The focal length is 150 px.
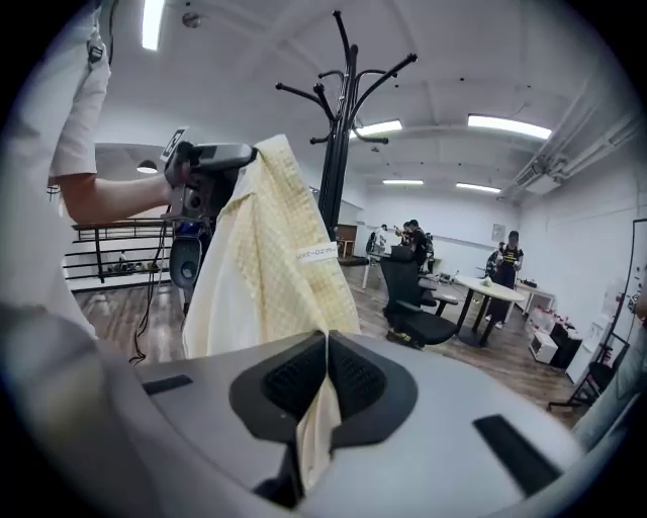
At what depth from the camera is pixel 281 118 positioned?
261.5 centimetres

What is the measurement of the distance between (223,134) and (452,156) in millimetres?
5030

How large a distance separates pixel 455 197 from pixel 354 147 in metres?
3.636

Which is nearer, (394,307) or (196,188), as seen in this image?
(196,188)

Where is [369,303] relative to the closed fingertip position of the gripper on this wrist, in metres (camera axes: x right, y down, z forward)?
(0.692, 0.678, 2.333)

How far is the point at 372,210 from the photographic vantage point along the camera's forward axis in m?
5.764

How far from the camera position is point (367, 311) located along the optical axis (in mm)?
2172

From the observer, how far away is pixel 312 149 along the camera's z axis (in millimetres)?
3534

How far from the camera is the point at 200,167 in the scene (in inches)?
5.75

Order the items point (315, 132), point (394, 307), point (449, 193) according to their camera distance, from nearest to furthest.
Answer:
point (394, 307)
point (315, 132)
point (449, 193)

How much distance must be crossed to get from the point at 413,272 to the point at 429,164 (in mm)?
3945

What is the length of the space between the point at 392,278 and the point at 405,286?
173mm

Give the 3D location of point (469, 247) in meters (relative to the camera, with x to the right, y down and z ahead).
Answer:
(4.630, -0.380, 3.955)

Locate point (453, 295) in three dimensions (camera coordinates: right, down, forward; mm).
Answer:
(3081, 911, 3101)

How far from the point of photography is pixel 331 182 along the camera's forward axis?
0.329 meters

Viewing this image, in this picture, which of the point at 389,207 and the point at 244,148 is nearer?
the point at 244,148

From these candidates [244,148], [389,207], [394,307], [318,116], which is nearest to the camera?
[244,148]

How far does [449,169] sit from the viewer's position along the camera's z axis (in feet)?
10.867

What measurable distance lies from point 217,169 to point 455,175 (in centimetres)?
561.9

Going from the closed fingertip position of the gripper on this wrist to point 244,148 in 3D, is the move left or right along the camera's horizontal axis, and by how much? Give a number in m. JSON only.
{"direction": "left", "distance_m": 0.095}

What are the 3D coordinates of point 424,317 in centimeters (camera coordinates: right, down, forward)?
(85.9, 52.2, 119.5)

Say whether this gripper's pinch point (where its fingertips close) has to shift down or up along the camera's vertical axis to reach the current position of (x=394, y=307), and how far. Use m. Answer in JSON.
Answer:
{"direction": "down", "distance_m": 0.375}

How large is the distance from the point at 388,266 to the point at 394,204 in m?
4.698

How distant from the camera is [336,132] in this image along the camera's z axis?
303 mm

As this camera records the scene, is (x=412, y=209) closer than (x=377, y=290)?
No

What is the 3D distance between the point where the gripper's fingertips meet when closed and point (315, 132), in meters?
4.441

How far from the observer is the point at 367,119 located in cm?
249.1
